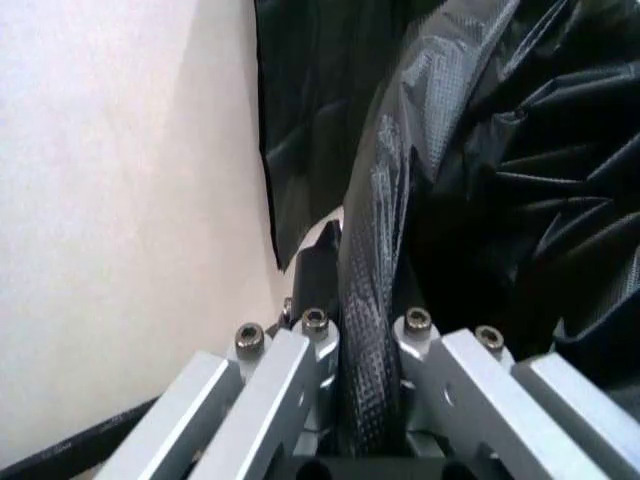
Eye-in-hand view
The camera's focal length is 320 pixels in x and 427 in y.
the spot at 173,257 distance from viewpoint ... 39.5 cm
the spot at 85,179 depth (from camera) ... 32.1 cm
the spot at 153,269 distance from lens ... 39.0 cm
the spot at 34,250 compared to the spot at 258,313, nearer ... The spot at 34,250
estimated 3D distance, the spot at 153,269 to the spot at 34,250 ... 11.2 cm
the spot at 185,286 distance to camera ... 41.8 cm
